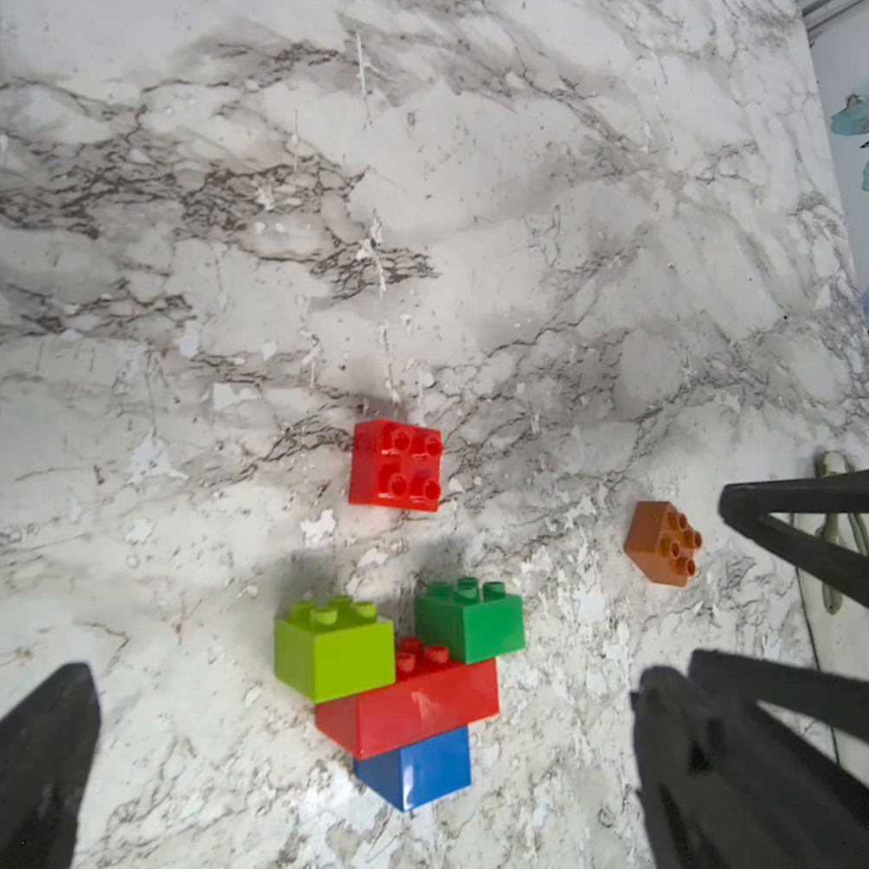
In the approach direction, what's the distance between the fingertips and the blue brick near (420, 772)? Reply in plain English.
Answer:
Approx. 57 millimeters.
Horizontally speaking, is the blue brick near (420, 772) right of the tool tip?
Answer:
Yep.
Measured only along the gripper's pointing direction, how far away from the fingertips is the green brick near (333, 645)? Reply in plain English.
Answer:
About 68 millimeters, forward only.
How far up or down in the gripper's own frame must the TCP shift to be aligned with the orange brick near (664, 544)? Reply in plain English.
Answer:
In the tool frame, the vertical correction needed to align with the orange brick near (664, 544) is 134 millimeters down.
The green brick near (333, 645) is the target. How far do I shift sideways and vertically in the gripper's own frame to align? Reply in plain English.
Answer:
The alignment correction needed for the green brick near (333, 645) in the gripper frame is 9 millimeters to the left and 76 millimeters down.
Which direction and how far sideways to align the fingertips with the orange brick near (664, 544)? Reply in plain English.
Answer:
159 millimeters to the right to line up with the orange brick near (664, 544).
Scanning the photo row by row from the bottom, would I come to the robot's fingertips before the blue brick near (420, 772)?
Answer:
Nope.
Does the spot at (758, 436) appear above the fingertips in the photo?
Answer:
Yep.
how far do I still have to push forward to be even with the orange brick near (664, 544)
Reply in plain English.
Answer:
172 millimeters.
